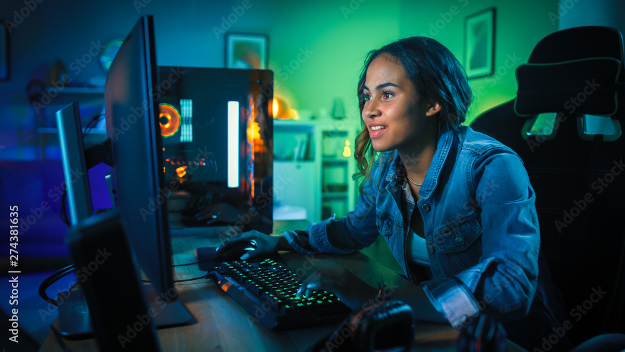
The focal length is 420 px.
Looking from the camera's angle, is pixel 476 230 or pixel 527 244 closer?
pixel 527 244

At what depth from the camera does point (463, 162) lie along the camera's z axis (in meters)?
0.99

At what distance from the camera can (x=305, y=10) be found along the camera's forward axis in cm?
412

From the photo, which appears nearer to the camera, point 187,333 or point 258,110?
point 187,333

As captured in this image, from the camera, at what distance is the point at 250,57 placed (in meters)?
3.96

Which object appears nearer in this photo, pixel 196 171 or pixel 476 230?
pixel 476 230

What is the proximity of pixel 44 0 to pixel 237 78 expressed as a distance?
10.6 feet

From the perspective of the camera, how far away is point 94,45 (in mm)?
3672

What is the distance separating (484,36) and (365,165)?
2344 millimetres

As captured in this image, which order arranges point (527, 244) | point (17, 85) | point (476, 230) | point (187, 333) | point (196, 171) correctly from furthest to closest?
point (17, 85) → point (196, 171) → point (476, 230) → point (527, 244) → point (187, 333)

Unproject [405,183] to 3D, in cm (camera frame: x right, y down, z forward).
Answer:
(26, 2, 117)

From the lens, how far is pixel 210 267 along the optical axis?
102 centimetres

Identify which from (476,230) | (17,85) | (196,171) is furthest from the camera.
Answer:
(17,85)

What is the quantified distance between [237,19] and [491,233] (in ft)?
12.0

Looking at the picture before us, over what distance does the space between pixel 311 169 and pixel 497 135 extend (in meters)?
2.73

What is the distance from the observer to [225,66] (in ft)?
13.0

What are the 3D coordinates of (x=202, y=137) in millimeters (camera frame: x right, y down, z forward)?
(-349, -121, 1343)

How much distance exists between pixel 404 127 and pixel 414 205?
8.2 inches

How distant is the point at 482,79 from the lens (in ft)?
10.4

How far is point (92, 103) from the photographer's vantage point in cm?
364

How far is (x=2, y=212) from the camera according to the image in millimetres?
2703

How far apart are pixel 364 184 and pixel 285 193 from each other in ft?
8.56

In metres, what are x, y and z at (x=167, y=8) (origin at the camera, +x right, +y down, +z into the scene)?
(-1.30, -1.51, 3.82)
